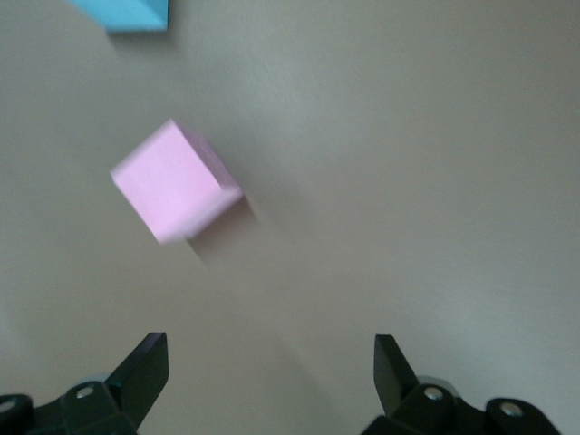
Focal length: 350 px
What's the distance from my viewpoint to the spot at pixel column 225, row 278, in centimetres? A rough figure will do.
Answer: 31 centimetres.
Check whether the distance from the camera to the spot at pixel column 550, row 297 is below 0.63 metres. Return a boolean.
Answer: True
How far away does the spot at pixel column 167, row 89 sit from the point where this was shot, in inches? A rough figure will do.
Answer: 12 inches.
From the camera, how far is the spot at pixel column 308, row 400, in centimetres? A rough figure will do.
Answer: 30 centimetres.
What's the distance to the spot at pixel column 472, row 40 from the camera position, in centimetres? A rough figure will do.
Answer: 27 centimetres.
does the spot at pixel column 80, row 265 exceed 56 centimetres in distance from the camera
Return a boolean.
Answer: False
